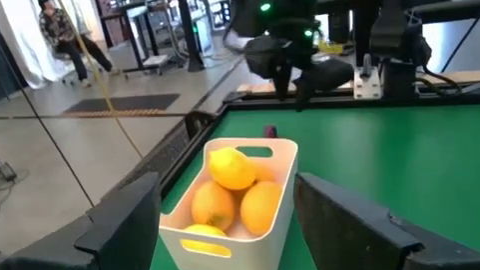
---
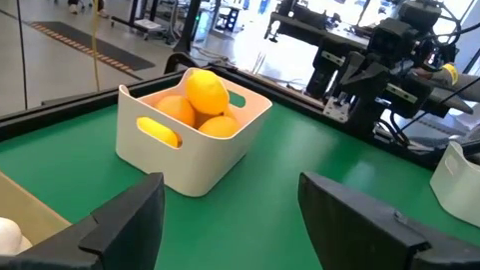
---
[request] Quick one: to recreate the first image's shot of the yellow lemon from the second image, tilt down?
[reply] No.
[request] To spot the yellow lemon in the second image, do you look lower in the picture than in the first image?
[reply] No.
